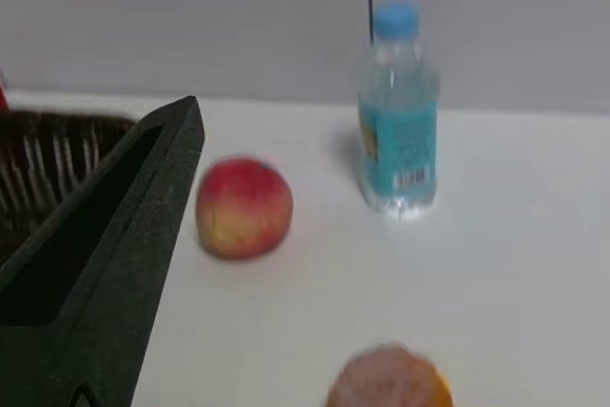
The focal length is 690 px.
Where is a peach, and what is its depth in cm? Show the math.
Location: (243, 202)
Edges: (243, 157), (243, 258)
Span in the image = 258 - 157 = 101 px
Actual span ≈ 7.7 cm
Depth = focal length × actual span / span in the image = 690 × 7.7 / 101 = 52.6 cm
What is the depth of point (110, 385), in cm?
8.7
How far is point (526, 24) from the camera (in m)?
0.643
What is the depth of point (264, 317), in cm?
49.3
